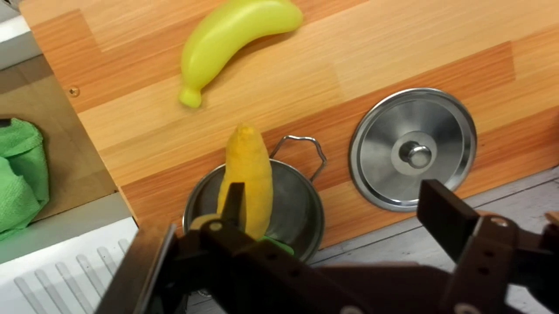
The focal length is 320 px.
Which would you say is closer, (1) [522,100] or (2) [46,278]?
(1) [522,100]

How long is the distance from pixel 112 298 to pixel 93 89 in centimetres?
18.8

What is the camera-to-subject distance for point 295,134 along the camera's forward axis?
24.2cm

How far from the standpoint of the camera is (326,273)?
85mm

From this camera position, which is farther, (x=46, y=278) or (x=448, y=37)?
(x=46, y=278)

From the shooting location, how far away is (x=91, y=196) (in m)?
0.35

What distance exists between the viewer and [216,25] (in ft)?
0.65

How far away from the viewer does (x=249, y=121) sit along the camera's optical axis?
0.778 ft

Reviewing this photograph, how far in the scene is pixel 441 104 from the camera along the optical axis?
0.23 meters

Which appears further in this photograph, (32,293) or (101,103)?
(32,293)

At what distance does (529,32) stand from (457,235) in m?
0.19

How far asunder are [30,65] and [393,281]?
34.4 cm

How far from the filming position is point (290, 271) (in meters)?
0.08

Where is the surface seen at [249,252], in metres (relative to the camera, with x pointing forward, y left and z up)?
(0.092, 0.009, -0.027)

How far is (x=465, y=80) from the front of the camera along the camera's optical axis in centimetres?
23.7

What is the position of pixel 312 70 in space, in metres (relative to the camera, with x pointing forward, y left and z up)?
(0.230, -0.023, 0.063)

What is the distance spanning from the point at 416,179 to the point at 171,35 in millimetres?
209
